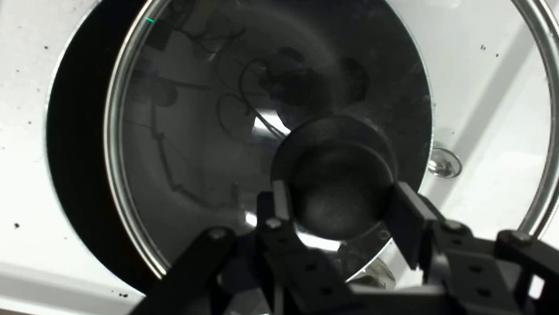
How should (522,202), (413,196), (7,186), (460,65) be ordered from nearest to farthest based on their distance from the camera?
(413,196) → (7,186) → (460,65) → (522,202)

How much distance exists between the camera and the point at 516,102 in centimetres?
36.1

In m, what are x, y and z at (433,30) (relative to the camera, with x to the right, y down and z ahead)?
(0.139, -0.114, 0.336)

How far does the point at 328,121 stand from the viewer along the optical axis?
165mm

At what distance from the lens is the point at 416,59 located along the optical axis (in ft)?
0.775

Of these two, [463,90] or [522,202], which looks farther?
[522,202]

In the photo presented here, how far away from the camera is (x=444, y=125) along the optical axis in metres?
0.367

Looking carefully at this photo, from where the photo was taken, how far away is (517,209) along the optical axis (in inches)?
15.89

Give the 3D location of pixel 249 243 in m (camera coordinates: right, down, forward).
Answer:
(-0.010, 0.029, 0.123)

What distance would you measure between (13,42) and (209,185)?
20.5cm

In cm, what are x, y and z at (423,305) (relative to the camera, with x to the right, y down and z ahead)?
(3.6, 3.7, 9.3)

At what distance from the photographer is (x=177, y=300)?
0.291 ft

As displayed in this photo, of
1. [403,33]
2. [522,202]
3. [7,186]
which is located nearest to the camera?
[403,33]

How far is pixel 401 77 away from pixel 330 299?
0.620ft

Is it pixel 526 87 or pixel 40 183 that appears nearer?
pixel 40 183

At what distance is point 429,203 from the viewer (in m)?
0.148

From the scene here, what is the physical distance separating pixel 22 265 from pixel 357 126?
342 millimetres

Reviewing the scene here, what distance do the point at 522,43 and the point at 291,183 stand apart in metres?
0.314

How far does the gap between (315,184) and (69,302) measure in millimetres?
316

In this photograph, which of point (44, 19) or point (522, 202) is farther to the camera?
point (522, 202)

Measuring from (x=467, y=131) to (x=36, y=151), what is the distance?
1.307 feet

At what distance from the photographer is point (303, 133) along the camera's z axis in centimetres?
16.4

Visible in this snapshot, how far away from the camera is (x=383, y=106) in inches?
9.67
